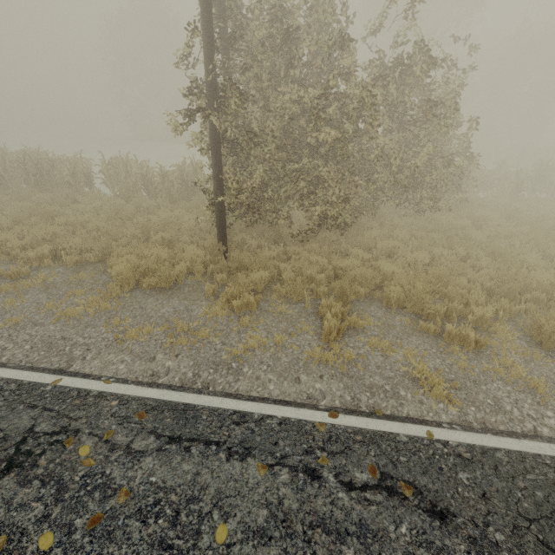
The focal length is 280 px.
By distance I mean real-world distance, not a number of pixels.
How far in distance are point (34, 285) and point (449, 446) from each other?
347 inches

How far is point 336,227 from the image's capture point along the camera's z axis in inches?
311

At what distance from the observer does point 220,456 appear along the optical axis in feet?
10.8

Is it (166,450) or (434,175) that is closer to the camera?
(166,450)

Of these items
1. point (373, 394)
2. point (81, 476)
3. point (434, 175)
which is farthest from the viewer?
point (434, 175)

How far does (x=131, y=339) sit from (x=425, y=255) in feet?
25.5

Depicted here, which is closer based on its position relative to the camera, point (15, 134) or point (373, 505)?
point (373, 505)

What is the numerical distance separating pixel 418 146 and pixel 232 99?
6155mm

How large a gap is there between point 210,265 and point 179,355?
3014 mm

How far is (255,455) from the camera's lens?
10.8ft

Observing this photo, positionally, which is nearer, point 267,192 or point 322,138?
point 322,138

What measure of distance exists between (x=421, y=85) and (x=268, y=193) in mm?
5276

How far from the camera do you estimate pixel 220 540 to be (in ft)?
8.54

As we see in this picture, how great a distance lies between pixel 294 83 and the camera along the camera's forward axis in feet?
25.2

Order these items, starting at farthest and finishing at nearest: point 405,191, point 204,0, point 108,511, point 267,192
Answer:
point 405,191 → point 267,192 → point 204,0 → point 108,511

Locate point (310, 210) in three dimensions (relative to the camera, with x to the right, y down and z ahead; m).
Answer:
(0.93, -1.88, 7.77)

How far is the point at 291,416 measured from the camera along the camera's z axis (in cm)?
378

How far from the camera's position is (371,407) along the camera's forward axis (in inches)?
160

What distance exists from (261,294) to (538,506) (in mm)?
4801

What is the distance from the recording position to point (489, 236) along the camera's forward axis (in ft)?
32.5
